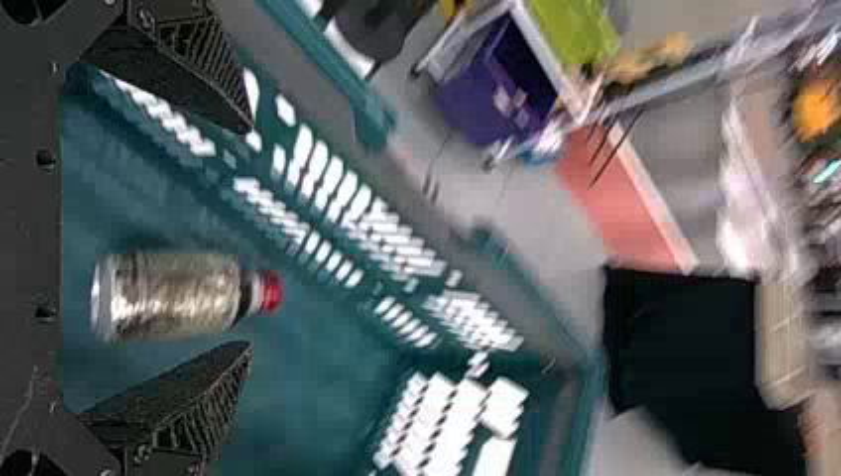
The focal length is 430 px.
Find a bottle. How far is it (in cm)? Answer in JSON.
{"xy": [167, 294], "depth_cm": 31.7}
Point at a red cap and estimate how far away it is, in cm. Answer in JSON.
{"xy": [272, 282], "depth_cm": 42.0}
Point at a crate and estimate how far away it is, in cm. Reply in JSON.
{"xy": [419, 326], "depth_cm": 43.3}
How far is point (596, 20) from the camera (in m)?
1.45
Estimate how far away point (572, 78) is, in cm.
166.1
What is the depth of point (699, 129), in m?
2.68
